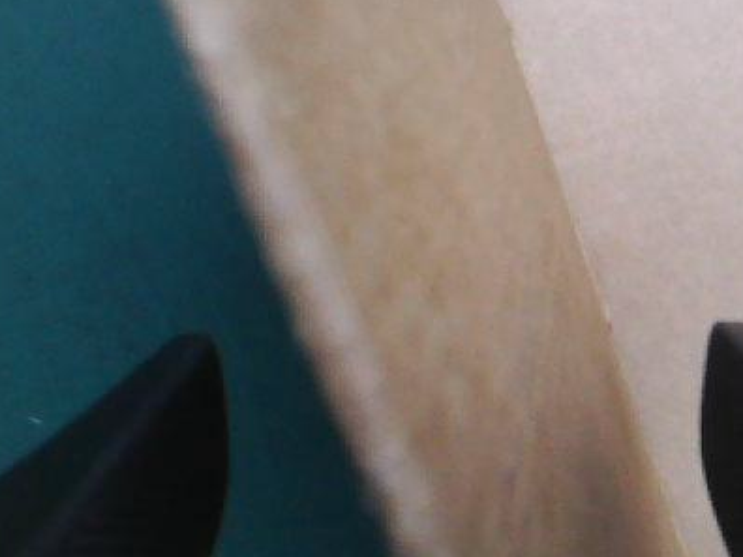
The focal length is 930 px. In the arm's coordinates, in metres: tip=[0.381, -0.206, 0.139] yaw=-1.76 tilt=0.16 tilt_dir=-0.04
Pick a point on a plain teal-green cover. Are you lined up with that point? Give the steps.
Plain teal-green cover: pixel (57, 227)
Spot straight below the gripper: (470, 257)
Gap right in the picture ~ -0.079 m
Gap up in the picture ~ 0.007 m
Picture right, in the arm's axes = (cos(yaw), sin(yaw)) = (cos(-1.76), sin(-1.76)) = (-0.188, -0.982)
Picture up, in the arm's axes = (-sin(yaw), cos(yaw)) = (0.982, -0.188)
Move = gap right * picture right + gap up * picture up = -0.079 * (-0.188, -0.982) + 0.007 * (0.982, -0.188) = (0.022, 0.076) m
New position = tip + move = (0.381, -0.206) + (0.022, 0.076) = (0.403, -0.130) m
Length of the move = sqrt(0.022**2 + 0.076**2) = 0.079 m
Lined up (within 0.02 m)? 0.079 >= 0.02, so no
